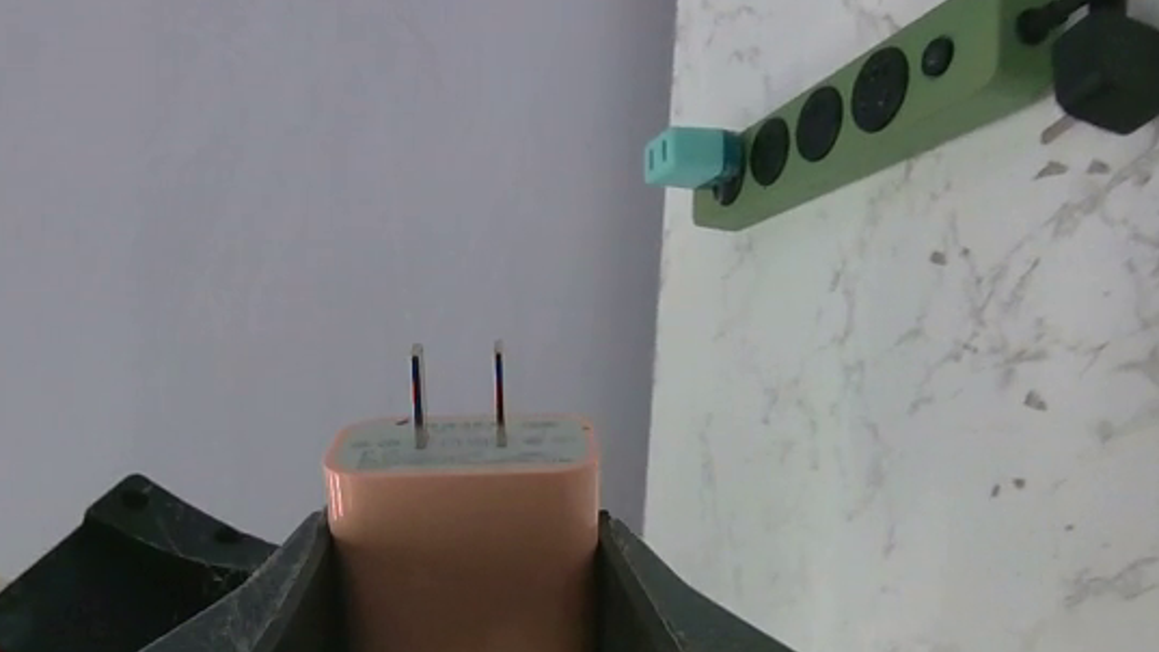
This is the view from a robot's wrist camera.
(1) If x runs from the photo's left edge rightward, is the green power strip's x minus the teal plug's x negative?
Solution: No
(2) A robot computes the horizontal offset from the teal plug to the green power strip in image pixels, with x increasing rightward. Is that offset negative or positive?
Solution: Positive
